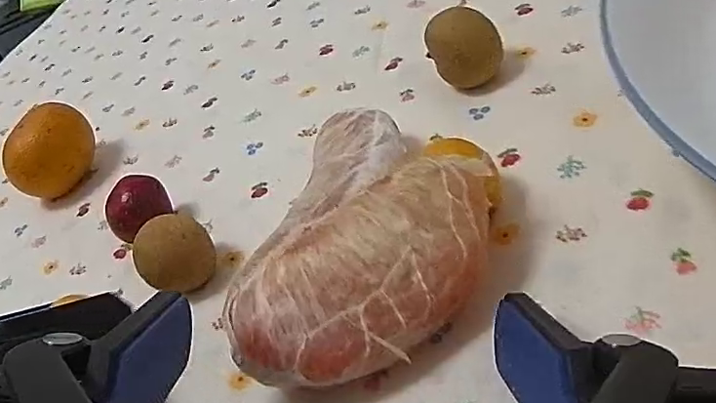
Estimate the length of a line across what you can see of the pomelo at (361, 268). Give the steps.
Actual size ~ 6.7 cm
Edges: (292, 387), (431, 151)
Size in pixels = sqrt((431 - 292)**2 + (387 - 151)**2) = 274 px
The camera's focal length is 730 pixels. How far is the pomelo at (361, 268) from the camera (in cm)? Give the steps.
Distance = focal length * actual size / size in pixels = 730 * 6.7 / 274 = 17.9 cm
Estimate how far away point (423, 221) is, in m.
0.17
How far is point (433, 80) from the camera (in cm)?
26.3
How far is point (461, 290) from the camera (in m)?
0.17
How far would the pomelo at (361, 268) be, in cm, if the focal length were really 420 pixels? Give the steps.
Distance = focal length * actual size / size in pixels = 420 * 6.7 / 274 = 10.3 cm
